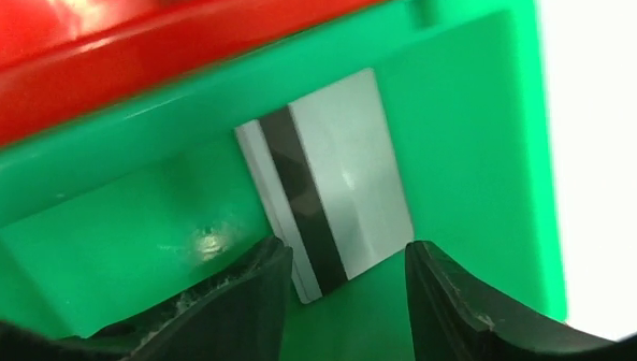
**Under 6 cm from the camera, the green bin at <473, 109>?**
No.

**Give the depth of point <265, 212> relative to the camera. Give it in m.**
0.171 m.

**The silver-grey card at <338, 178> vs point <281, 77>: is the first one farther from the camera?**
Yes.

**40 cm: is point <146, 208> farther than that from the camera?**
No.

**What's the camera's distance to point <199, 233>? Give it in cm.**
16.4 cm.

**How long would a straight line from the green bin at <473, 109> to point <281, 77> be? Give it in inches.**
2.8 in.

